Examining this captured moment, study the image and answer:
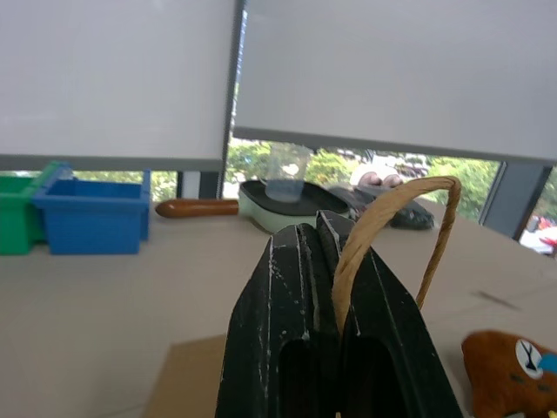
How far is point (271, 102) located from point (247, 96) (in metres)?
0.061

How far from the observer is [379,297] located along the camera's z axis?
6.1 centimetres

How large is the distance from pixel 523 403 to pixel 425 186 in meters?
0.299

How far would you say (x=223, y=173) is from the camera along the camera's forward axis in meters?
0.810

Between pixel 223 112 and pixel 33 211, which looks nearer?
pixel 33 211

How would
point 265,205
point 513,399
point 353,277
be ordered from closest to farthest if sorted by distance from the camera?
1. point 353,277
2. point 513,399
3. point 265,205

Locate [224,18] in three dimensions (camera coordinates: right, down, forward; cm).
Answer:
(-10.7, -38.1, 68.2)

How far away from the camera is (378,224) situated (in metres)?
0.064

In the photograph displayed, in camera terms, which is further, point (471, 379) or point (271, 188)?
point (271, 188)

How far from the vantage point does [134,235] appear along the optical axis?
17.38 inches

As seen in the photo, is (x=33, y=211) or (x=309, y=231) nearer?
(x=309, y=231)

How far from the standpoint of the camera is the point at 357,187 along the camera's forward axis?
2.307 ft

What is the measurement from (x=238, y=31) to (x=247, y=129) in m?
0.211

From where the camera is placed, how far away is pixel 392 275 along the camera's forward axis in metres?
0.067

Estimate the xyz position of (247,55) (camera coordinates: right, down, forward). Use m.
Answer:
(-0.067, -0.342, 0.760)

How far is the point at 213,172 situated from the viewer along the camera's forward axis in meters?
0.821

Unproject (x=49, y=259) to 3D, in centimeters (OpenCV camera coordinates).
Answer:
(-27.8, 6.1, 41.7)

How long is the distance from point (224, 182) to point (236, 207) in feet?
0.873

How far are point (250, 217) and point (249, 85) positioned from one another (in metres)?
0.355

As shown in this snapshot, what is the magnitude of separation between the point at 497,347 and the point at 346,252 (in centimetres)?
31.4

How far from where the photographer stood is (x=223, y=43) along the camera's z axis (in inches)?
27.57

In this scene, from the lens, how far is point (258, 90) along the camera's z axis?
0.799m

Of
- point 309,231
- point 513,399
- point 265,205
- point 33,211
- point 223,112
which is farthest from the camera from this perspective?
point 223,112
